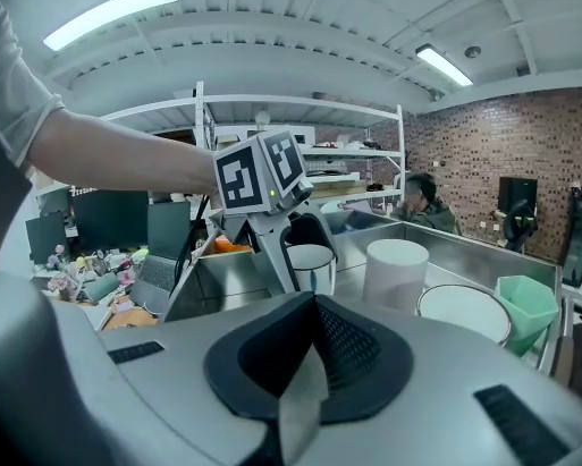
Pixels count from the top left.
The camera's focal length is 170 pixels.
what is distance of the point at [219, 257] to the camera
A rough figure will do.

28cm.

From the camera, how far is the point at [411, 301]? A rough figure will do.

18cm.

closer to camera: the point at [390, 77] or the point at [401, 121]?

The point at [401, 121].

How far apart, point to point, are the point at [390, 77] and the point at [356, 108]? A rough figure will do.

162cm.

